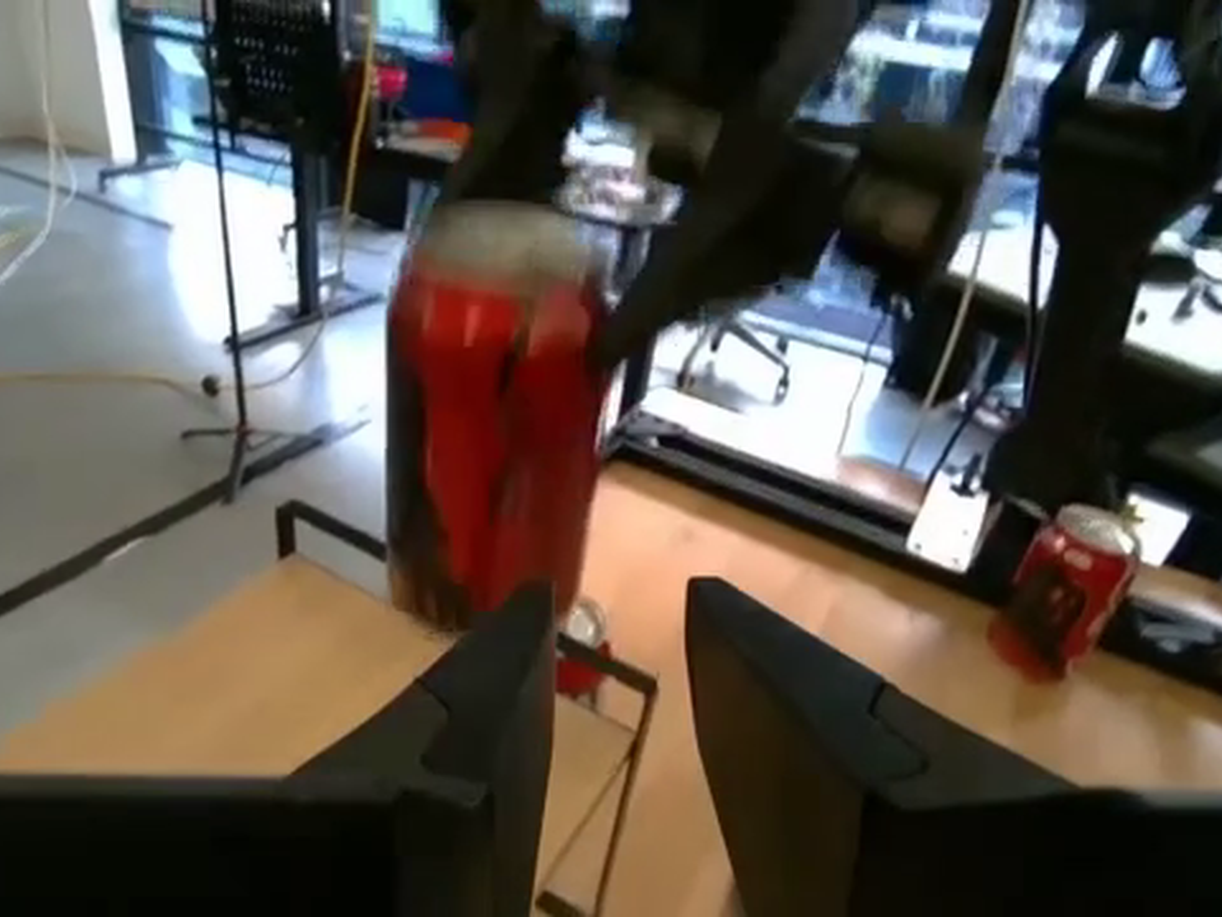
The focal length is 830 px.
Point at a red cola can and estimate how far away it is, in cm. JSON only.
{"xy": [497, 385], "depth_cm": 21.1}
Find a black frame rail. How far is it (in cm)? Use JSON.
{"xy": [294, 513], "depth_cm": 41.1}
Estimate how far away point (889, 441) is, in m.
2.814
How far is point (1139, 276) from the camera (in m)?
0.488
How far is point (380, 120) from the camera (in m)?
2.499
